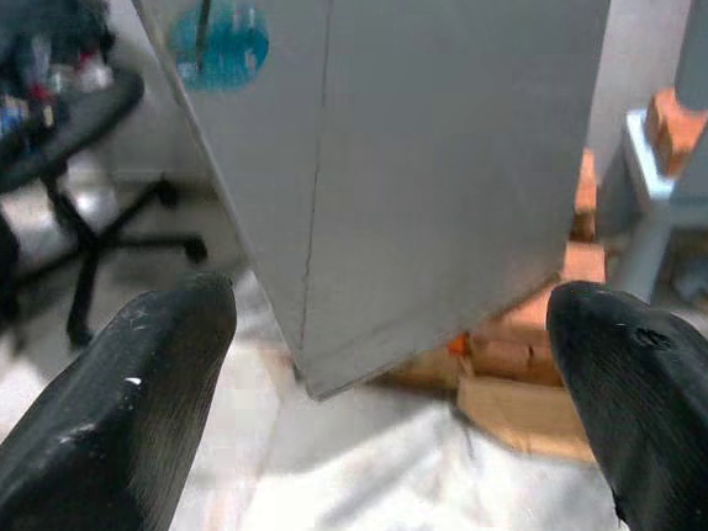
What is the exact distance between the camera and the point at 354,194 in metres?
0.483

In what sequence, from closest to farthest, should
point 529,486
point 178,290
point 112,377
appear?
point 112,377 < point 178,290 < point 529,486

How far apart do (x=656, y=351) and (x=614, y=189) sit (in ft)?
3.899

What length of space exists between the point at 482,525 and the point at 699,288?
0.610 m

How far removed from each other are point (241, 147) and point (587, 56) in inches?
16.30

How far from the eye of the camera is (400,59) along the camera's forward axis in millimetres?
426

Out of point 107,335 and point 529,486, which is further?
point 529,486

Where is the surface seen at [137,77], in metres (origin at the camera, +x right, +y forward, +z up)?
(-0.464, 1.075, 0.405)

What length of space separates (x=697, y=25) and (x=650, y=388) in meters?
0.690

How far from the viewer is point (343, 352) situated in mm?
629

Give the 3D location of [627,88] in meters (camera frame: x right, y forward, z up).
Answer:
(0.527, 0.961, 0.343)

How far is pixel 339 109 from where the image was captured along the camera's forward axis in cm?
42.3

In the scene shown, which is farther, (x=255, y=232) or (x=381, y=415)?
(x=381, y=415)

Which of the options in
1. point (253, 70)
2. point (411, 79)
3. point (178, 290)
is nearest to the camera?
point (178, 290)

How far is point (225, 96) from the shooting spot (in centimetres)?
36.4

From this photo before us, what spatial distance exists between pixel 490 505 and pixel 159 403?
2.739ft

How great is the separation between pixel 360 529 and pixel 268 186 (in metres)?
0.611

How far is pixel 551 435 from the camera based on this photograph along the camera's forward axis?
812 millimetres

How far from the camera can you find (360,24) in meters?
0.391

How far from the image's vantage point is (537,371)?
2.766 feet

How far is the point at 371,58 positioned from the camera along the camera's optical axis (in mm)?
412

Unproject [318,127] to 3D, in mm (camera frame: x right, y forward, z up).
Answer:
(-30, 423, 116)

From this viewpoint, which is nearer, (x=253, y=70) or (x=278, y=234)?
(x=253, y=70)
